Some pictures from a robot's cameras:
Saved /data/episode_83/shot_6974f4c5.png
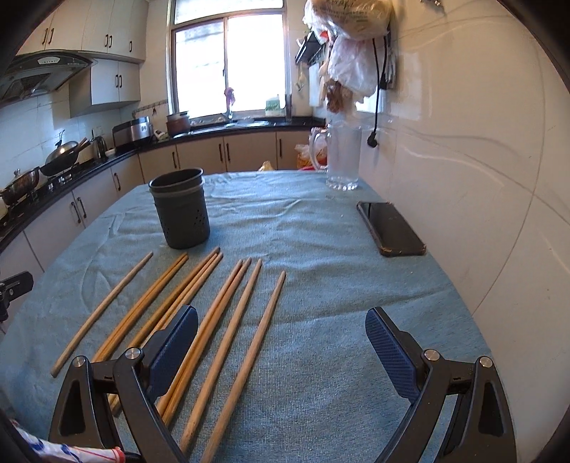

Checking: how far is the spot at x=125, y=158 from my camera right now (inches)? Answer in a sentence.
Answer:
From the look of it, the spot at x=125, y=158 is 46.6 inches from the camera.
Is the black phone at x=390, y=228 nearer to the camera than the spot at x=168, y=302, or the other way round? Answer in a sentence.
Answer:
Looking at the spot at x=168, y=302 and the black phone at x=390, y=228, what sits nearer the lens is the spot at x=168, y=302.
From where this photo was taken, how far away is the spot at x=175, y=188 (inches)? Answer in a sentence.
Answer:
The distance from the camera to the spot at x=175, y=188 is 9.8 inches.
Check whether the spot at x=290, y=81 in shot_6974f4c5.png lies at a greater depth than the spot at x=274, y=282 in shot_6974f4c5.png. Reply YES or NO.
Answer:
YES.
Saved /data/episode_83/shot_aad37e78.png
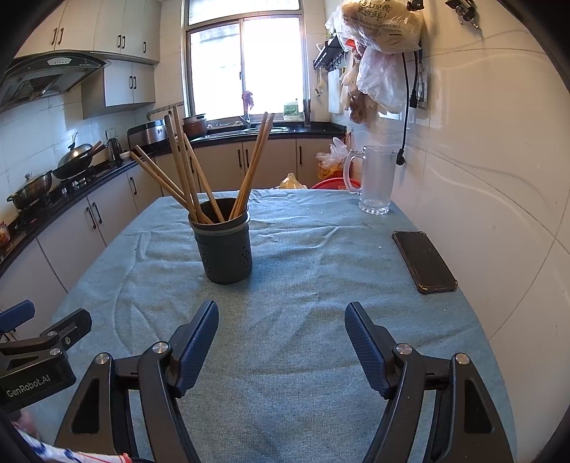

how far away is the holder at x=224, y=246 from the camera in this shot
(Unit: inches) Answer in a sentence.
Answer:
From the lens, the holder at x=224, y=246 is about 10.6 inches away.
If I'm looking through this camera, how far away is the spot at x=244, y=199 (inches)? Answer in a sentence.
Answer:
In camera coordinates, the spot at x=244, y=199 has a depth of 10.9 inches.
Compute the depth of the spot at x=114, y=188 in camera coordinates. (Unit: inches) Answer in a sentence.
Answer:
The distance between the lens and the spot at x=114, y=188 is 39.1 inches.
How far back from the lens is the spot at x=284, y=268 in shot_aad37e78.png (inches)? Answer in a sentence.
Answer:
From where the picture was taken, the spot at x=284, y=268 in shot_aad37e78.png is about 13.1 inches away.
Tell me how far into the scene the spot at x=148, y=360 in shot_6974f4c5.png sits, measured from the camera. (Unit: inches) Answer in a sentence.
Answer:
The photo places the spot at x=148, y=360 in shot_6974f4c5.png at a depth of 2.4 inches.
